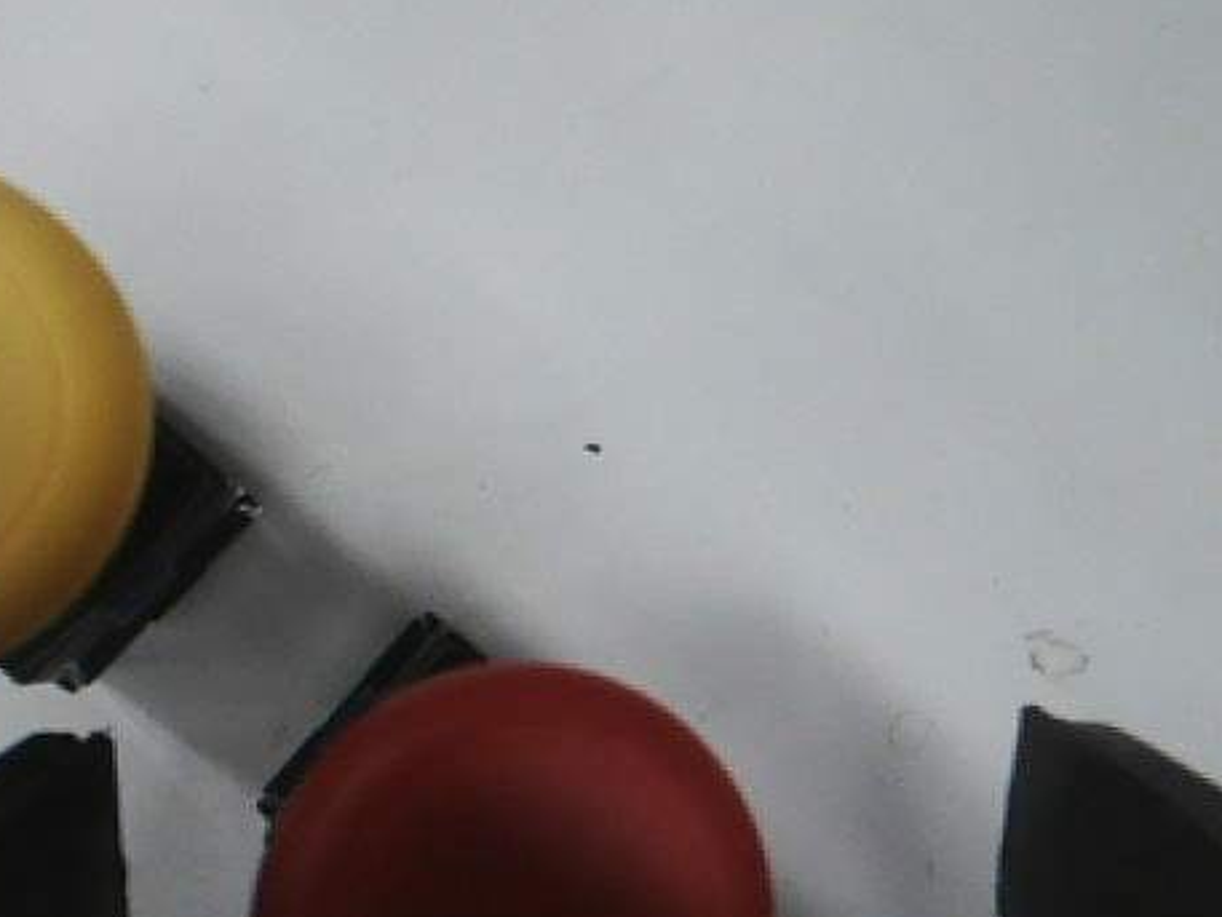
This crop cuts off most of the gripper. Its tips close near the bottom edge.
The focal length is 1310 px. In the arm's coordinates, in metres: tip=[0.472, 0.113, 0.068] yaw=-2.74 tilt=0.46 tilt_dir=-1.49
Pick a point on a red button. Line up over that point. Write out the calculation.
Red button: at (517, 907)
Going straight down, the gripper lands at: (559, 892)
Error right in the picture ≈ -0.007 m
Error up in the picture ≈ 0.003 m
Picture right, in the arm's axes = (cos(yaw), sin(yaw)) = (cos(-2.74), sin(-2.74)) = (-0.920, -0.391)
Picture up, in the arm's axes = (-sin(yaw), cos(yaw)) = (0.391, -0.920)
Move = error right × picture right + error up × picture up = -0.007 × (-0.920, -0.391) + 0.003 × (0.391, -0.920) = (0.008, 0.000) m
Goal = tip + move = (0.472, 0.113) + (0.008, 0.000) = (0.480, 0.113) m
Length of the move = √(0.008² + 0.000²) = 0.008 m
Already lined up (within 0.02 m)? 0.008 < 0.02, so yes
